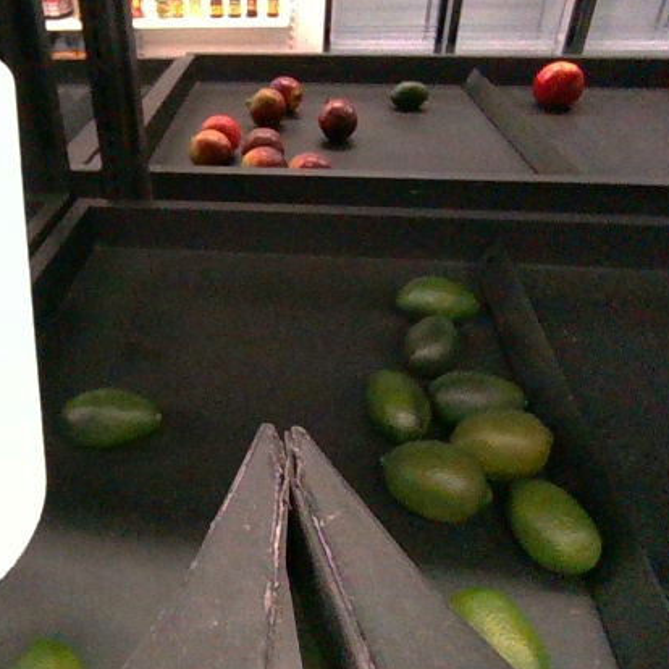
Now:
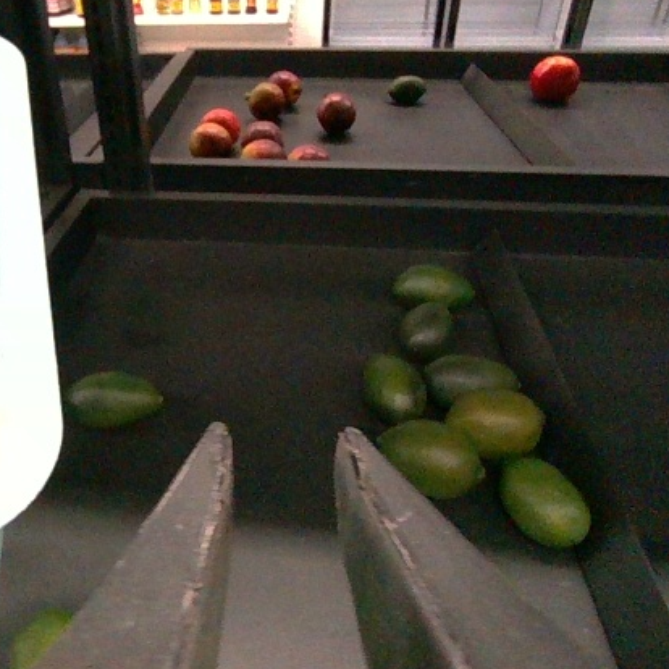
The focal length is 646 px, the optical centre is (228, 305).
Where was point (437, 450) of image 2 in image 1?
[442, 471]
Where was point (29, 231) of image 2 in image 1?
[14, 255]
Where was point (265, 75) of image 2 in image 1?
[266, 80]
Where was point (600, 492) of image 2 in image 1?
[611, 516]
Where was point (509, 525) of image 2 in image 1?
[517, 550]
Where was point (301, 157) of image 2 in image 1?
[302, 165]
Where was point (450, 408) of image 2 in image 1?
[455, 427]
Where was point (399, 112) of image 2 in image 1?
[402, 118]
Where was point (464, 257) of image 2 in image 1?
[469, 268]
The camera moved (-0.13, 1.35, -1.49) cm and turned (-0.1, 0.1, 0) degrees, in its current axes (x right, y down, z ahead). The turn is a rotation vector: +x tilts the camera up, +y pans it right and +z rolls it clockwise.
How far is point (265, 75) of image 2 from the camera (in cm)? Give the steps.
Same point in image 1: (266, 80)
Lens distortion: small
Without the rotation = (266, 80) rotated by (0.1, -0.1, 0) degrees = (265, 79)
Shift in y = 79 - 75 = 4 px, too small to triangulate
Estimated depth ~ 159.9 cm
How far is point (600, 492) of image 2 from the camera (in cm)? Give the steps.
Same point in image 1: (611, 516)
Lens distortion: small
Without the rotation = (611, 516) rotated by (0.1, -0.1, 0) degrees = (609, 515)
Shift in y = 515 - 492 = 23 px
Pixels from centre = 515 - 305 = 210 px
Depth = (focal length * move down - pixels from centre * move ahead) / shift = (646 * 1.35 - 210 * (-1.49)) / 23 = (872.1 - (-312.9)) / 23 = 1185 / 23 = 51.5 cm
